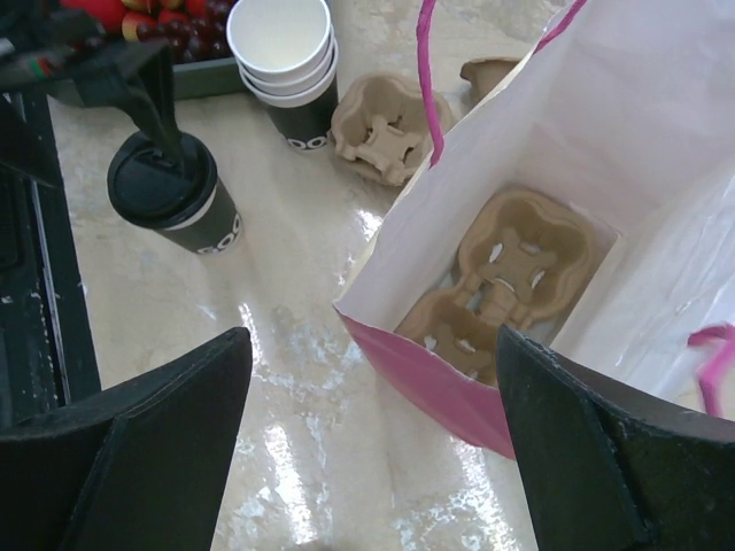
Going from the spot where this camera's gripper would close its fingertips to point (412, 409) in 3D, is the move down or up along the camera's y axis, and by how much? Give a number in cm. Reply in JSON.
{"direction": "down", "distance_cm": 9.6}

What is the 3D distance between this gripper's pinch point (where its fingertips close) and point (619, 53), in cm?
21.3

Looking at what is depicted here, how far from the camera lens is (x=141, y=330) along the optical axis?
445 mm

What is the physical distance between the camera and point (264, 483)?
39.6cm

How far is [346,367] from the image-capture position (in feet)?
1.378

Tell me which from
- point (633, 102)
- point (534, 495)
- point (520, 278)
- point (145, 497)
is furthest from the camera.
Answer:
point (520, 278)

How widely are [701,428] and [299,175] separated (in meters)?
0.457

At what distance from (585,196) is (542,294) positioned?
0.091 meters

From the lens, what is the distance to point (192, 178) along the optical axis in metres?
0.352

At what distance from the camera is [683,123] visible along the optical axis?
249mm

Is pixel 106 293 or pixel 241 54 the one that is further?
pixel 106 293

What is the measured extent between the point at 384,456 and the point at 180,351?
218 millimetres

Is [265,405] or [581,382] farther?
[265,405]

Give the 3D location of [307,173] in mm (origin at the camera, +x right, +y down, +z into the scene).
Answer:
(-74, -116, 481)

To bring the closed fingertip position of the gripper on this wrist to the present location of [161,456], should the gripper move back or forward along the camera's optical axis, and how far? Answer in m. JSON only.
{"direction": "back", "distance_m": 0.062}

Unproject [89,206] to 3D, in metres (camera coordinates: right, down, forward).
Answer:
(-0.315, -0.084, 0.489)

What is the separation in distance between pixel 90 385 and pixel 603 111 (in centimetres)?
49.2

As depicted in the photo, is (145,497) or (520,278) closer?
(145,497)

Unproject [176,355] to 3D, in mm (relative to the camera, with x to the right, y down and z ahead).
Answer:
(-194, 70, 435)

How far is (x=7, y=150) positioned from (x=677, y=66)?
39.2cm

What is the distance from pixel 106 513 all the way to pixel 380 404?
0.350 metres

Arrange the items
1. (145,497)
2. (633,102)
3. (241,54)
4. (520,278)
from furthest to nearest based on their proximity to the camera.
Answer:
(520,278) > (241,54) > (633,102) > (145,497)

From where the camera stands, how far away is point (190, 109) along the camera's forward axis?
0.517 m

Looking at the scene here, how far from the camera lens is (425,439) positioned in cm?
39.7

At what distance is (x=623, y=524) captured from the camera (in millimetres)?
73

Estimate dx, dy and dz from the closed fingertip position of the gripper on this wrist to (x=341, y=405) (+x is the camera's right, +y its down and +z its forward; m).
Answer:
(-0.030, 0.094, 0.261)

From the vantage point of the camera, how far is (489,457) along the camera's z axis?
38.9 centimetres
